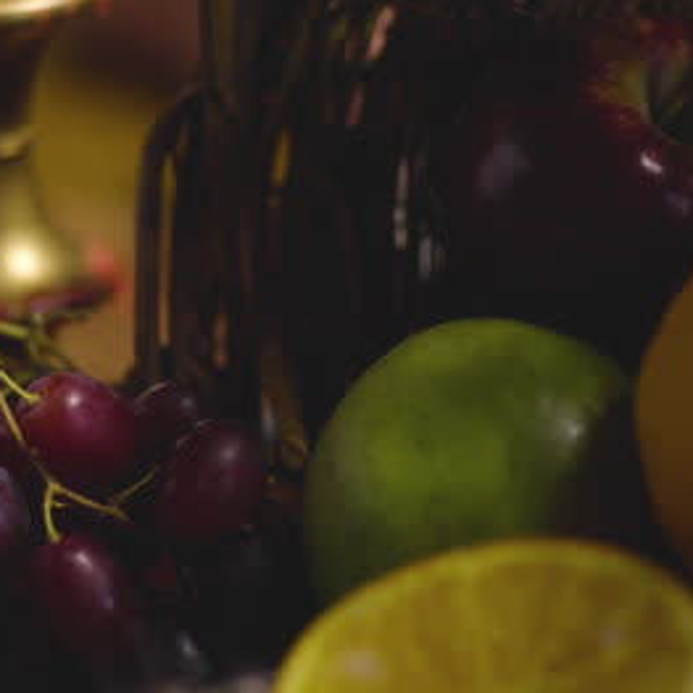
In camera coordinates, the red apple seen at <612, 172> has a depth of 16.8 in.
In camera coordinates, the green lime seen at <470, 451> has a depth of 15.5 in.
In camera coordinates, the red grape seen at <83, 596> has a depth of 15.1 in.
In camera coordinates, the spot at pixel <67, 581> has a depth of 15.1 in.
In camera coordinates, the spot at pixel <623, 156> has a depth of 16.8 in.
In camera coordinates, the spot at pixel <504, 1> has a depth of 17.2 in.
